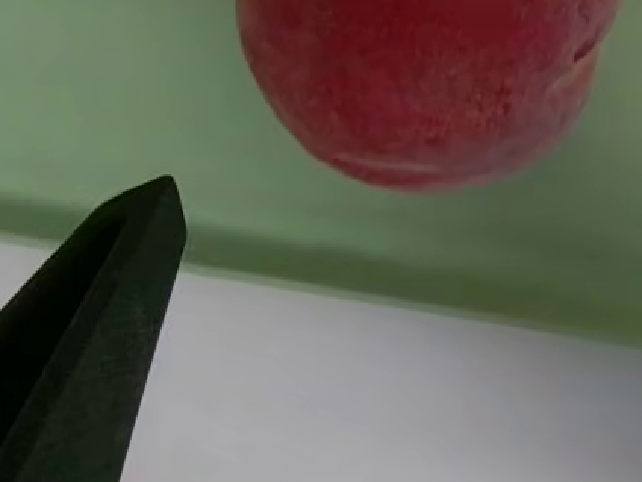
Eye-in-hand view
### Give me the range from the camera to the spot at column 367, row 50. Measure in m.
0.157 meters

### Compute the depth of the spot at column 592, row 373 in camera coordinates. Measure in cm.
24.7 centimeters

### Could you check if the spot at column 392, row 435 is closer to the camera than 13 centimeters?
Nope

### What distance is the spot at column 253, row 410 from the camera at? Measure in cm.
27.4 centimeters

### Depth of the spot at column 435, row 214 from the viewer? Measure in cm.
23.9 centimeters

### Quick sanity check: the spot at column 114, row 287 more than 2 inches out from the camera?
Yep

